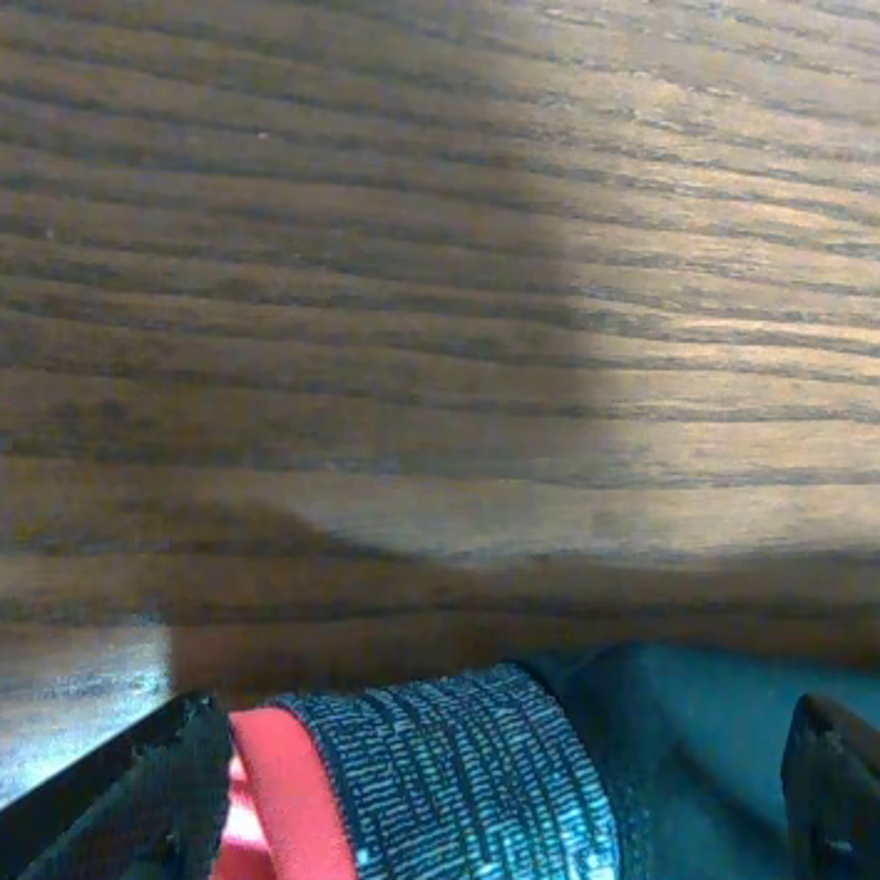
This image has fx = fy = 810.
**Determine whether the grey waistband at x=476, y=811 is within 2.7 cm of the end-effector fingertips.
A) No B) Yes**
B)

